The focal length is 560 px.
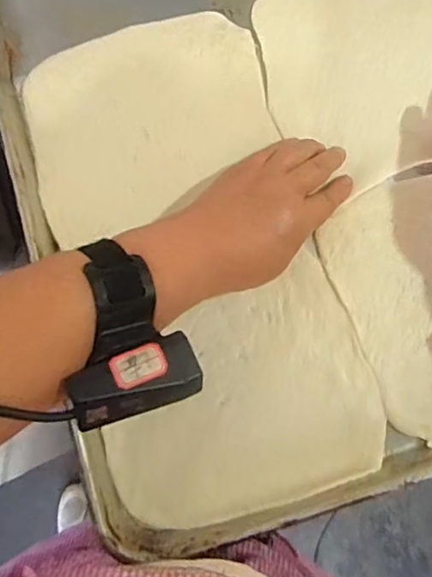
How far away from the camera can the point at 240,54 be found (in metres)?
0.433

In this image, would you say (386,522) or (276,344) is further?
(386,522)

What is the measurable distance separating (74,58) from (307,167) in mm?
214

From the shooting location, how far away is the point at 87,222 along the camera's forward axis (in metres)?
0.427

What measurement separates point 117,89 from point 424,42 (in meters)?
0.254

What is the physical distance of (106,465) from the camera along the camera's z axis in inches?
16.11

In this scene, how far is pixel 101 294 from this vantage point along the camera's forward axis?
1.034 feet

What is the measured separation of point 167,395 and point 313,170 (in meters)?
0.185

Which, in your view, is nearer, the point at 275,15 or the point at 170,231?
the point at 170,231

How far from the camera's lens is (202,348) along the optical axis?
0.423m

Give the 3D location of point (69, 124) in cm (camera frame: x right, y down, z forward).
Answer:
(-11.4, -12.9, 43.3)

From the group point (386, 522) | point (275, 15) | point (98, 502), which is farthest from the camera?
point (386, 522)

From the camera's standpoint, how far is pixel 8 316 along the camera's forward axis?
1.003ft

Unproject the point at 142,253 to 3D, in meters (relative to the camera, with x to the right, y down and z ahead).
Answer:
(-0.044, -0.022, 0.341)

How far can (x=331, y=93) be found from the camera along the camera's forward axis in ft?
1.418

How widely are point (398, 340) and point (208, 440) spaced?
0.154m

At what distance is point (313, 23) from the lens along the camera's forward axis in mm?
436

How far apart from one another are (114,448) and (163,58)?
0.975ft

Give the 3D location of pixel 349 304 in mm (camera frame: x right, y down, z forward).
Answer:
(100, 11, 418)

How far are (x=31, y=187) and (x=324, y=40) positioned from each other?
261 mm

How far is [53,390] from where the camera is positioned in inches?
12.22

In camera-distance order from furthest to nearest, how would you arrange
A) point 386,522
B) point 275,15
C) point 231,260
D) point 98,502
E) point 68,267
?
point 386,522 → point 275,15 → point 98,502 → point 231,260 → point 68,267

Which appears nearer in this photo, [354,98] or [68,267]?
[68,267]
